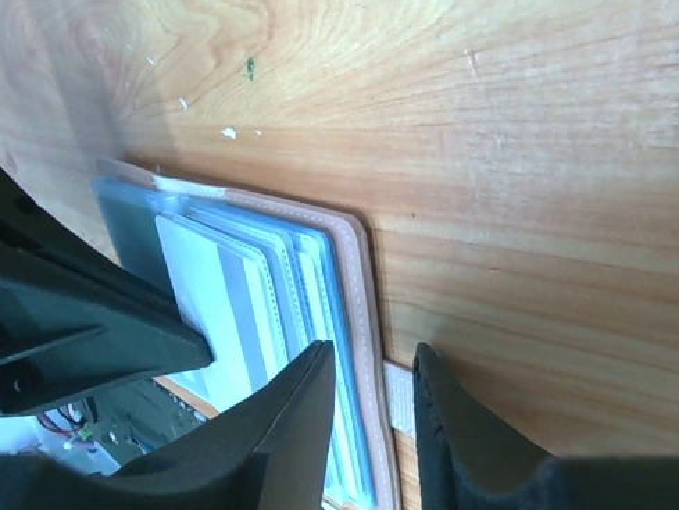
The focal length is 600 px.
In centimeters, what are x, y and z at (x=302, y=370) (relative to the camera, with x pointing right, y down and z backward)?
(-0.7, 2.4, -12.3)

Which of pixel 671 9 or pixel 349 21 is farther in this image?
pixel 349 21

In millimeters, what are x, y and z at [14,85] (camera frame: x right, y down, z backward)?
(-169, -88, -331)

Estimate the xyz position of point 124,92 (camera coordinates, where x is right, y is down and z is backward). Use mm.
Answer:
(-79, -60, -230)

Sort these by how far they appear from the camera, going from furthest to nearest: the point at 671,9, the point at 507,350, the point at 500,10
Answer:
the point at 507,350, the point at 500,10, the point at 671,9

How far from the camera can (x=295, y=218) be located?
0.537 ft

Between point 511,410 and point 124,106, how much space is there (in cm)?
18.3

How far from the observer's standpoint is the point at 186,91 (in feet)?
0.64

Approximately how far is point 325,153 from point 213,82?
0.05 m

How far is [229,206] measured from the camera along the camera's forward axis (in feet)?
0.62

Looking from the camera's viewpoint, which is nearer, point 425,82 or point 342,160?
point 425,82

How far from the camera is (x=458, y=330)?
0.445 feet

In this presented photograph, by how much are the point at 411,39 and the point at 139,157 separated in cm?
15.2

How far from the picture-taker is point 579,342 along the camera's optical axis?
0.11 meters

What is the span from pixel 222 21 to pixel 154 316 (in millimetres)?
101

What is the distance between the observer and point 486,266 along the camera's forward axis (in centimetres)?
12.3

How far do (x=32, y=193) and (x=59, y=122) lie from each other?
105 millimetres

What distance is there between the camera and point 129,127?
0.24 meters

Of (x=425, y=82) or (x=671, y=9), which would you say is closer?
(x=671, y=9)

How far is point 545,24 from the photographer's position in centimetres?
9.6

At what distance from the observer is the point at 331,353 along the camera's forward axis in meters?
0.14

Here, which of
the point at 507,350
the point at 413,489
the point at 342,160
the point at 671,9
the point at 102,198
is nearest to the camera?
the point at 671,9
